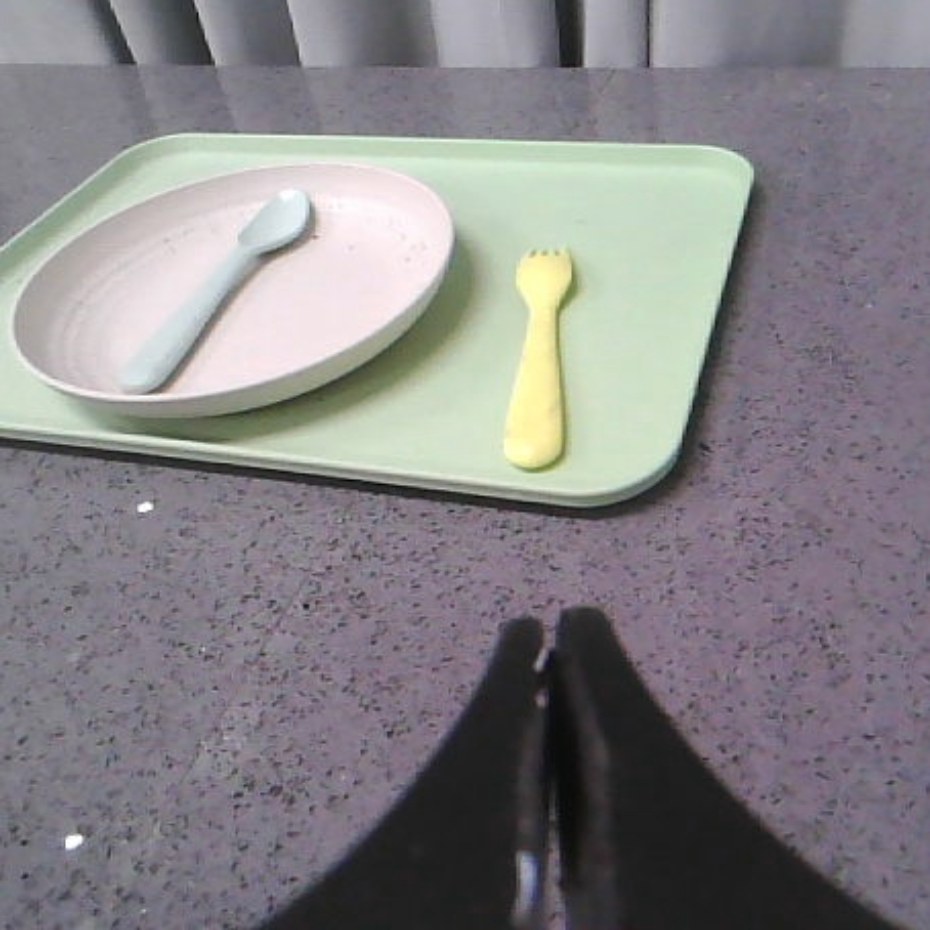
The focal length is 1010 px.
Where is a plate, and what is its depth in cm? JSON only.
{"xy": [330, 300], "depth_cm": 46.5}
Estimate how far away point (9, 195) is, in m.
0.61
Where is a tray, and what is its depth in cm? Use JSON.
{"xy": [648, 214], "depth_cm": 50.5}
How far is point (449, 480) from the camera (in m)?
0.36
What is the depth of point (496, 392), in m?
0.41
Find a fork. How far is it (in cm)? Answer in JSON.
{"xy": [535, 423], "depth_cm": 38.1}
